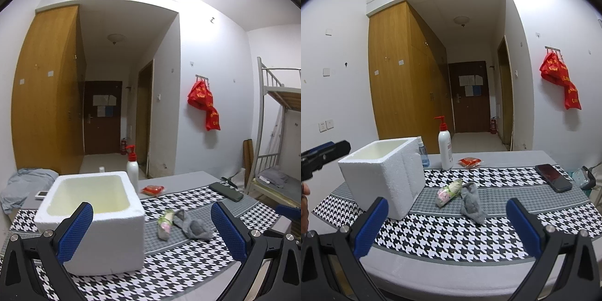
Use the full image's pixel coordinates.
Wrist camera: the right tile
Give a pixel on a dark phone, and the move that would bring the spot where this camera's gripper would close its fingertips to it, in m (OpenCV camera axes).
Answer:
(554, 177), offset (0.348, 0.044, 0.252)

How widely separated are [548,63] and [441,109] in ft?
7.003

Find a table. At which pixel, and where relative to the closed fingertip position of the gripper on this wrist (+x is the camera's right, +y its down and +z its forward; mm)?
(504,156), offset (241, -17, 475)

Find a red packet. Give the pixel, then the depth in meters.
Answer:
(470, 162), 0.536 meters

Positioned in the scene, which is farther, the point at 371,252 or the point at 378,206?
the point at 371,252

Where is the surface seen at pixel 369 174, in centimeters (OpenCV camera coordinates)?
(-17.5, 4.9, 26.5)

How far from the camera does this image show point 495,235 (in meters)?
0.246

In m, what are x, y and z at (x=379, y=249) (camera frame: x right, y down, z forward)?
(-0.153, 0.211, 0.219)

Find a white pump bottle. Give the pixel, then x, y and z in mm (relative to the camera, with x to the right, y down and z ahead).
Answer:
[446, 148], at (-19, -7, 513)

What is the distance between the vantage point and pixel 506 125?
2.797 metres

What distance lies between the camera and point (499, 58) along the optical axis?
231.2cm

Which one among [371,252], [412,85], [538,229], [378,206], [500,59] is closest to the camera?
[538,229]

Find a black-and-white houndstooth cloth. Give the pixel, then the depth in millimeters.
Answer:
(458,236), 257 millimeters

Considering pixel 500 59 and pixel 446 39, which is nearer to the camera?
pixel 500 59

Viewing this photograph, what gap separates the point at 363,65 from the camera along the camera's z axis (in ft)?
4.235

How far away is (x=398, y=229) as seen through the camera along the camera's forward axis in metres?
0.279

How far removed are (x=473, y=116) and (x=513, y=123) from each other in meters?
1.968

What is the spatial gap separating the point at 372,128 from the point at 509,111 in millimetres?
2463

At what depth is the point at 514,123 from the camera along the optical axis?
2025 millimetres

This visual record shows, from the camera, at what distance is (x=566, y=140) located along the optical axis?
1215mm

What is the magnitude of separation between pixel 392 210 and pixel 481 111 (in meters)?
3.906

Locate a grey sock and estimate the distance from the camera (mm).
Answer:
[472, 204], 297 mm

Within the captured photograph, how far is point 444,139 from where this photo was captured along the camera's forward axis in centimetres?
50.4
